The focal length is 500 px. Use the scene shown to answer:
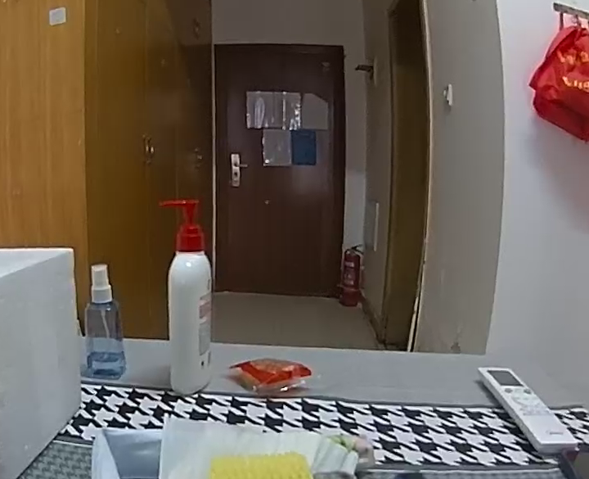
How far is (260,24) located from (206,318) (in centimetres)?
384.7

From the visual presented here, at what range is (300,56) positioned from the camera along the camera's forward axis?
391.0 cm

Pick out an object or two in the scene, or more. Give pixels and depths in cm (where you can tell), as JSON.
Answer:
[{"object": "red packet", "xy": [272, 372], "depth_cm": 51.5}, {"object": "white remote", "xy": [528, 408], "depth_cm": 46.6}, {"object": "clear blue spray bottle", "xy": [105, 322]}]

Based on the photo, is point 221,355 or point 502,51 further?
point 502,51

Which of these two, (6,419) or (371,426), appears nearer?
(6,419)

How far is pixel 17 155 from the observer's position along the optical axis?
1.473 m

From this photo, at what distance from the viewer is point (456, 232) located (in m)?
1.807

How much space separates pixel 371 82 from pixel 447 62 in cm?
182.7

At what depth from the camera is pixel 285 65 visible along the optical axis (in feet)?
12.852

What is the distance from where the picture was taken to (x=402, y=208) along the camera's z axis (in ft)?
9.581

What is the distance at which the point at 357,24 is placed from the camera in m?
3.873

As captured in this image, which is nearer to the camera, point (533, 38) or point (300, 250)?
point (533, 38)

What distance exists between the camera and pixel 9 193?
1491 millimetres

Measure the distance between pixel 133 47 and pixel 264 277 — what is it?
247.9 cm

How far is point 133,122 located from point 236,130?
6.735 feet

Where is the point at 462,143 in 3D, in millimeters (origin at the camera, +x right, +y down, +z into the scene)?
(623, -361, 1749)

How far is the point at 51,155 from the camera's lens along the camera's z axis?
1478 mm

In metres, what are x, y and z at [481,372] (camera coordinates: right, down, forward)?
(0.235, 0.149, 0.571)
